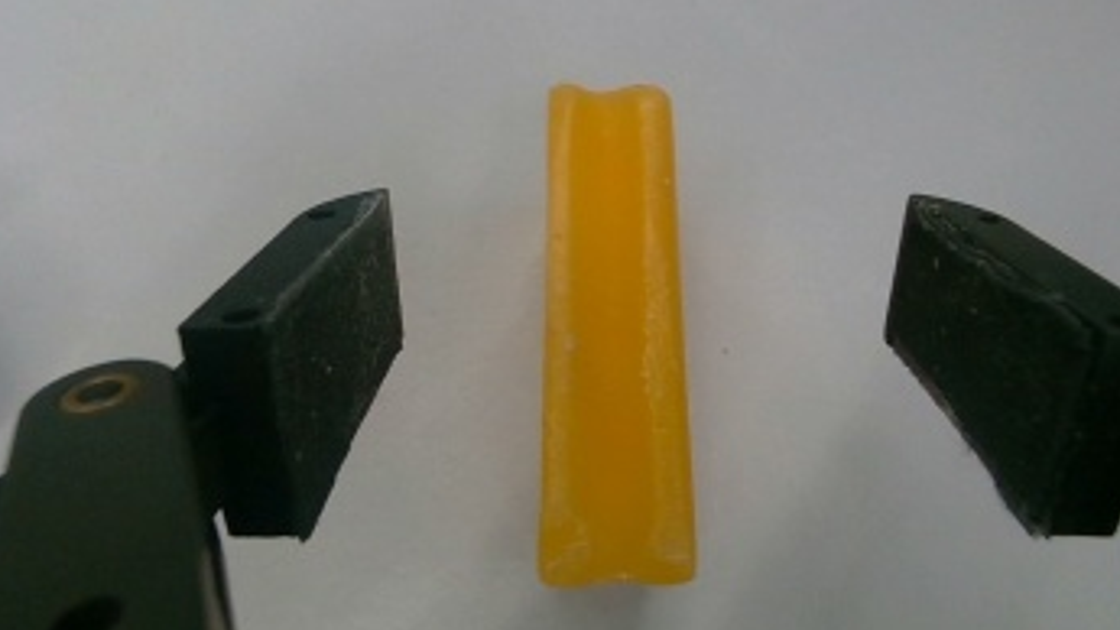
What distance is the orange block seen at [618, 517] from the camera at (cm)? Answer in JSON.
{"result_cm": 13}

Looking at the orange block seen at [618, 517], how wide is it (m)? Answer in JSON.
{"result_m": 0.03}

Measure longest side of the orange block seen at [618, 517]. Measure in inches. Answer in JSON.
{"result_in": 4}

